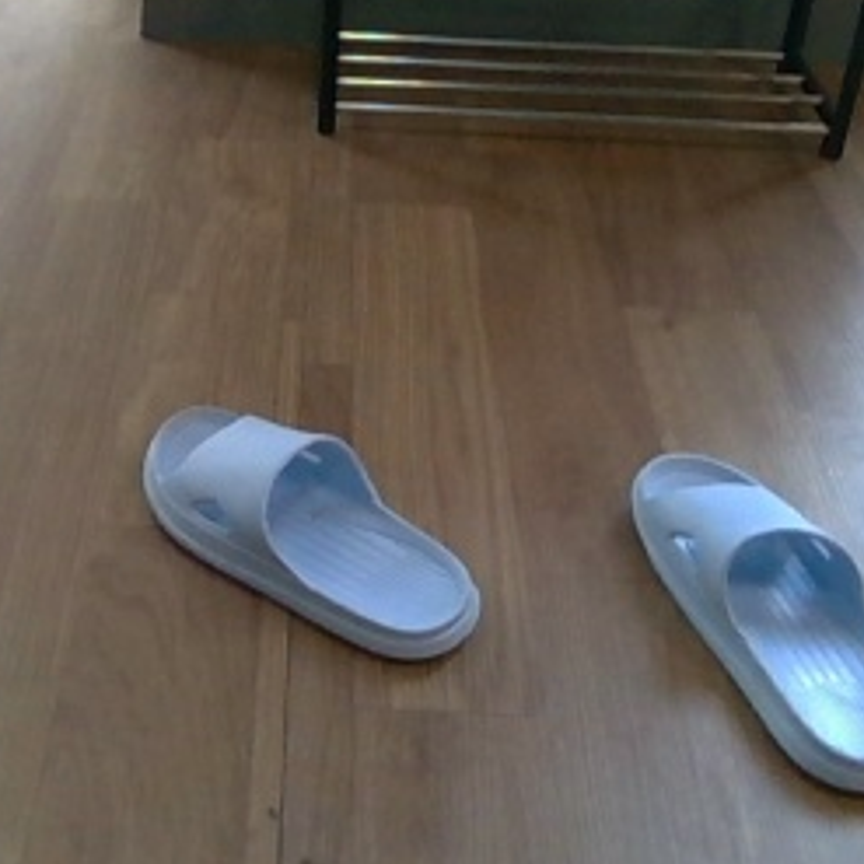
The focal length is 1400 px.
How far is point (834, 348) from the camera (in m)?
1.033
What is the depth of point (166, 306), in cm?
107.6
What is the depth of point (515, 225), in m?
1.195
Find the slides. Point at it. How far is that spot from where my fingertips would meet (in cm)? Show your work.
Where the fingertips would meet: at (404, 597), depth ~ 10.2 cm
Slides: at (313, 536), depth ~ 81.5 cm
Ahead = object depth - fingertip depth = 81.5 - 10.2 = 71.3 cm
Right of the fingertips ~ 0.9 cm
Down from the fingertips ~ 11.5 cm
Total distance = sqrt(ahead**2 + right**2 + down**2) = sqrt(71.3**2 + 0.9**2 + 11.5**2) = 72.2 cm
